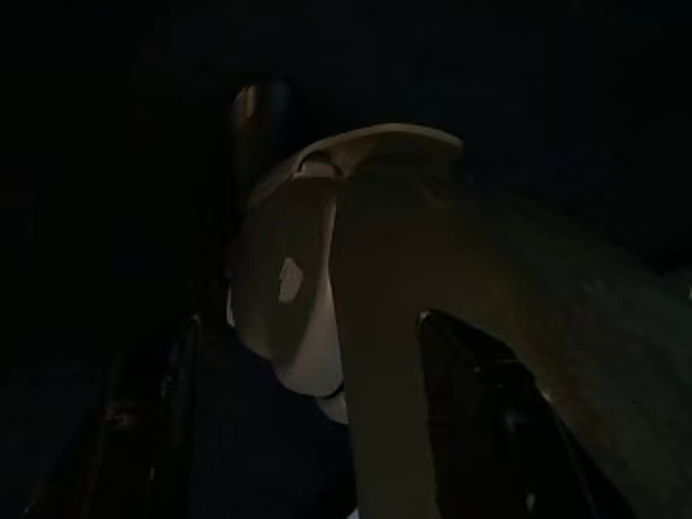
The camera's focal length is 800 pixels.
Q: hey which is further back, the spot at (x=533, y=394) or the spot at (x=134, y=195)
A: spot at (x=134, y=195)
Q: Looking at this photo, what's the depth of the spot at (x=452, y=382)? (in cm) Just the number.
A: 10.4
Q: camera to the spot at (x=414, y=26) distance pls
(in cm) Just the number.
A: 62.8
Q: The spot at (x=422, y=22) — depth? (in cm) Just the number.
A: 62.9
